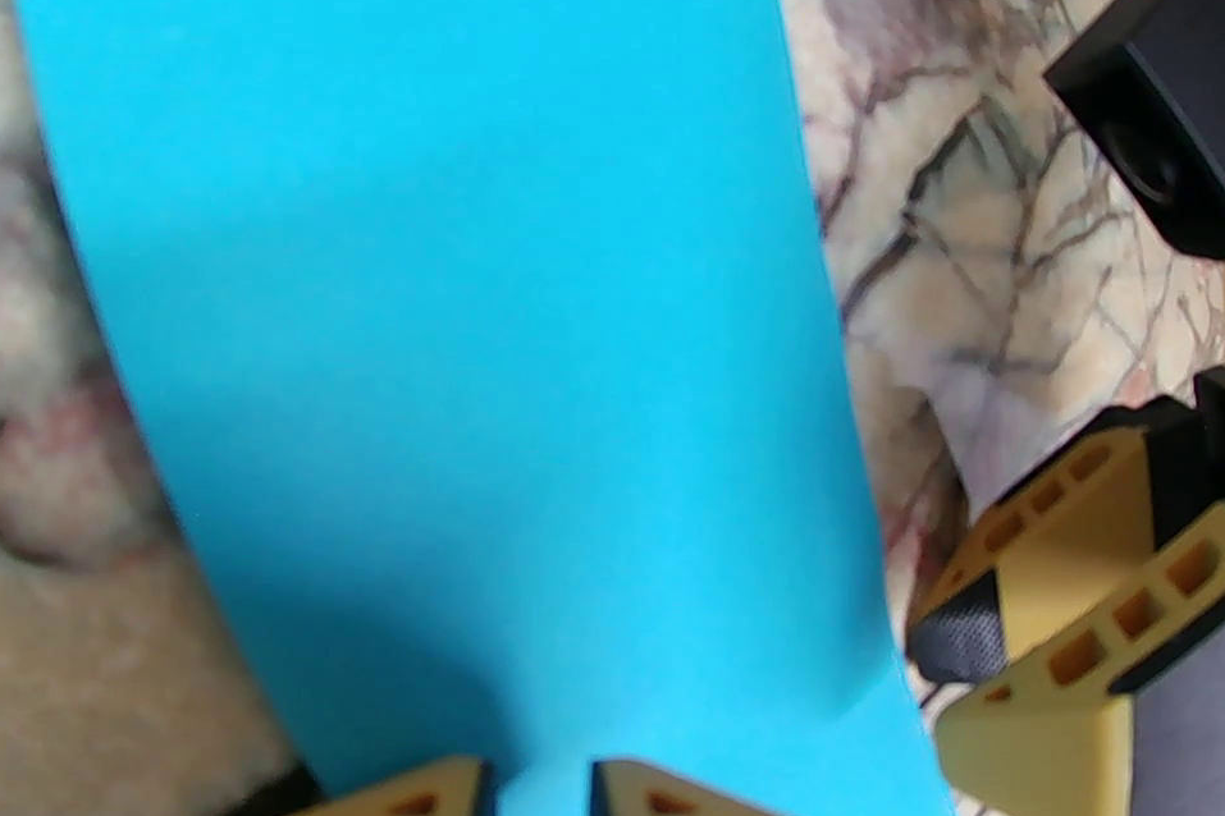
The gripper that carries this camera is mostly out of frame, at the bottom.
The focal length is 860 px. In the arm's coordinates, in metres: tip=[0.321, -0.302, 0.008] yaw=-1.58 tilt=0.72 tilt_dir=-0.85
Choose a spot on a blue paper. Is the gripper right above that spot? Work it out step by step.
Blue paper: at (412, 79)
Going straight down, the gripper lands at: (490, 754)
Gap right in the picture ≈ -0.011 m
Gap up in the picture ≈ 0.075 m
Picture right, in the arm's axes = (cos(yaw), sin(yaw)) = (cos(-1.58), sin(-1.58)) = (-0.009, -1.000)
Picture up, in the arm's axes = (-sin(yaw), cos(yaw)) = (1.000, -0.009)
Move = gap right × picture right + gap up × picture up = -0.011 × (-0.009, -1.000) + 0.075 × (1.000, -0.009) = (0.075, 0.010) m
New position = tip + move = (0.321, -0.302) + (0.075, 0.010) = (0.396, -0.292) m
Distance to move = √(0.075² + 0.010²) = 0.076 m
Lined up (within 0.02 m)? 0.076 ≥ 0.02, so no
